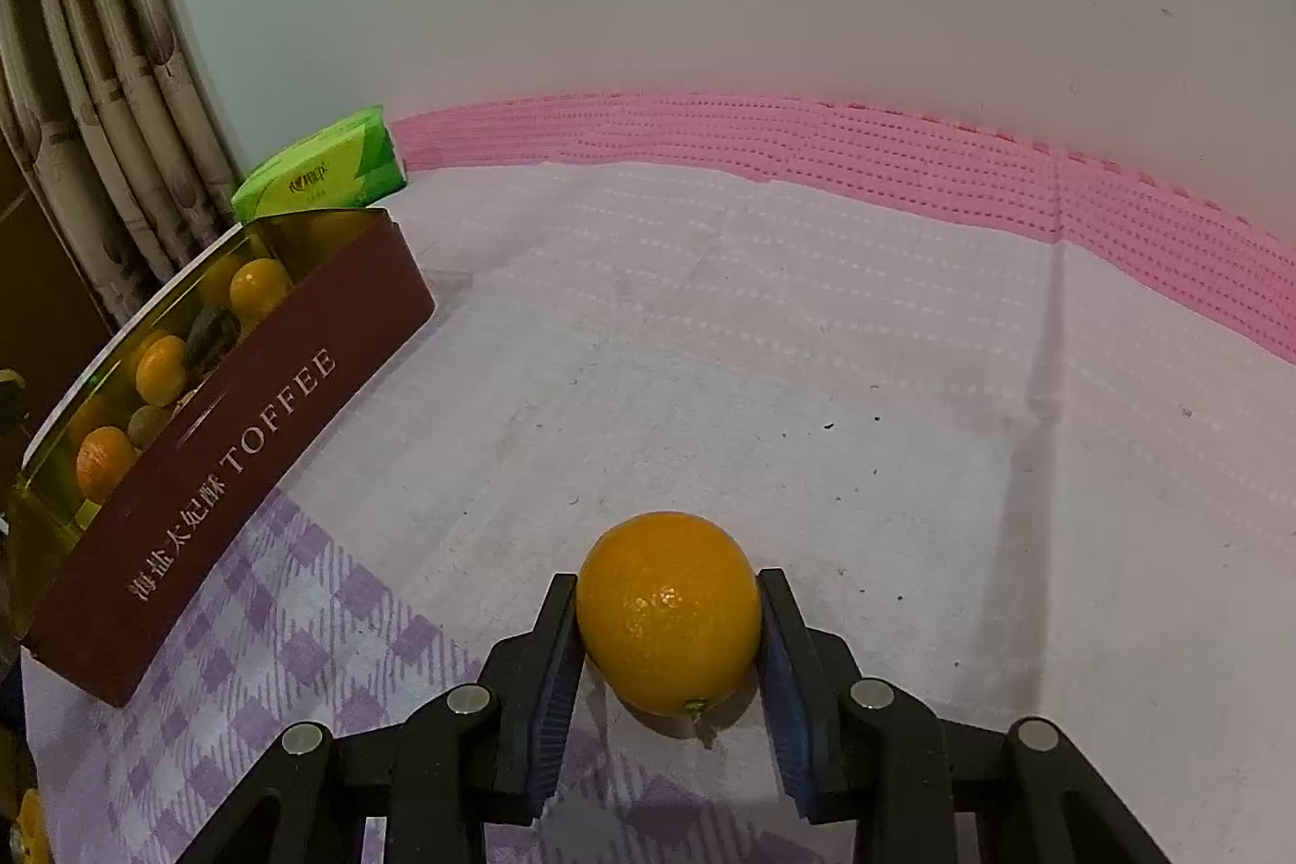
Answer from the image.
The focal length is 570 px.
Q1. If a vertical line is drawn on the image halfway between the orange @ (668,590) and the green tissue pack, is the green tissue pack to its right or left?
A1. left

Q2. If the picture were gradually cropped from its left side, which of the green tissue pack or the orange @ (668,590) would survive longer?
A2. the orange

